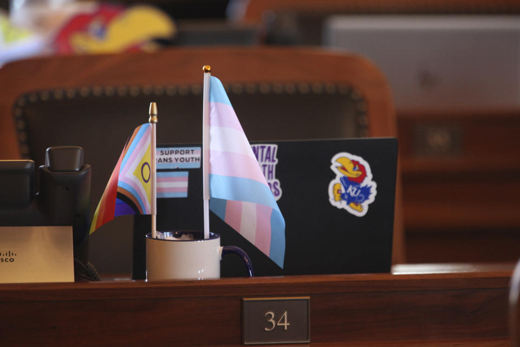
<question>Tell me if the white flagpole seen at 205,146 is nearer to the camera than 2000 mm. (Y/N)</question>
<answer>Y</answer>
<question>Verify: point 50,136 has smaller depth from the camera than the white ceramic mug seen at 187,257. (Y/N)</question>
<answer>N</answer>
<question>distance from camera to point 56,231?</question>
<answer>About 1003 mm.</answer>
<question>Please determine how far apart the white flagpole seen at 205,146 and the black laptop seen at 307,203 are.</question>
<answer>roughly 147 mm</answer>
<question>In this picture, how far from the camera is the black laptop seen at 307,203?</question>
<answer>That's 1077 mm.</answer>
<question>depth from camera for the striped pink and blue fabric seen at 240,180</question>
<answer>The striped pink and blue fabric seen at 240,180 sits about 1015 mm away.</answer>
<question>Compute the norm of the vector from the striped pink and blue fabric seen at 240,180 to the white ceramic mug seen at 187,257.</question>
<answer>~106 mm</answer>
